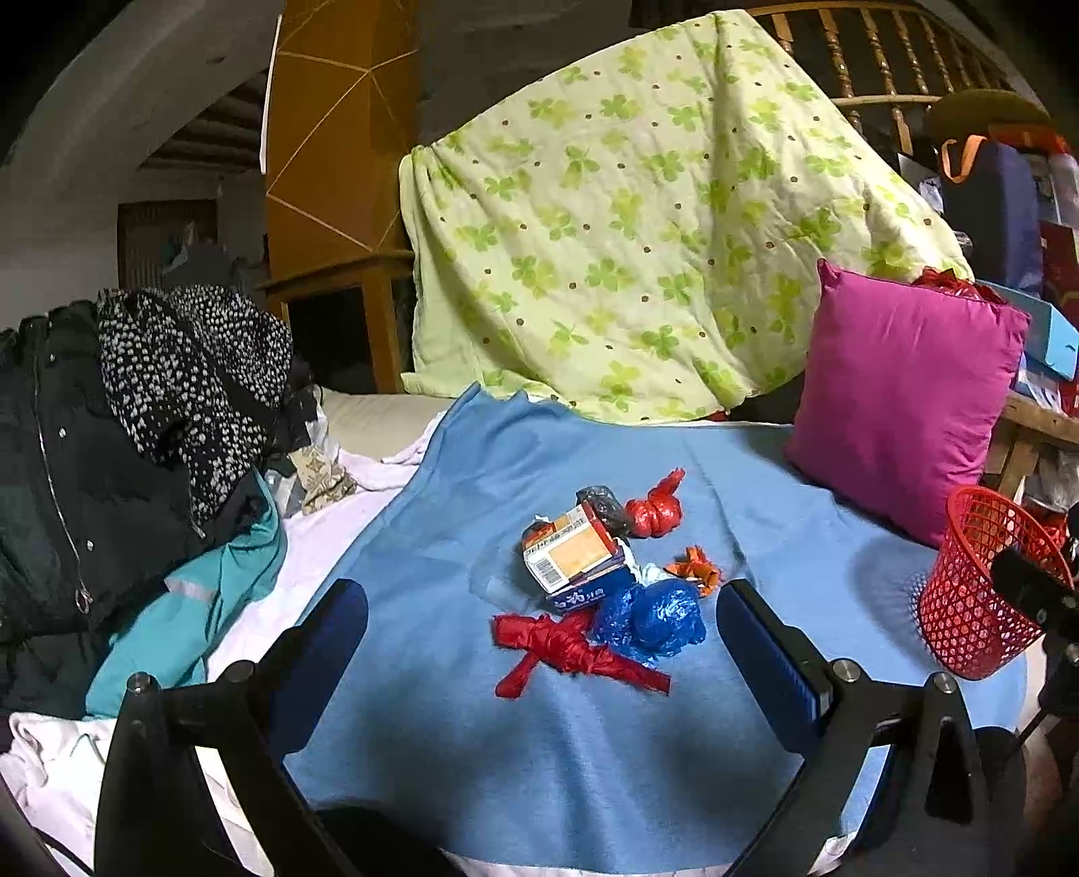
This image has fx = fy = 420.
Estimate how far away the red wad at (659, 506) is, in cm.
55.1
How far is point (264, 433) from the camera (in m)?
0.65
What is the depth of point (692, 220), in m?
0.94
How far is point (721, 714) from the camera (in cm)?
28.3
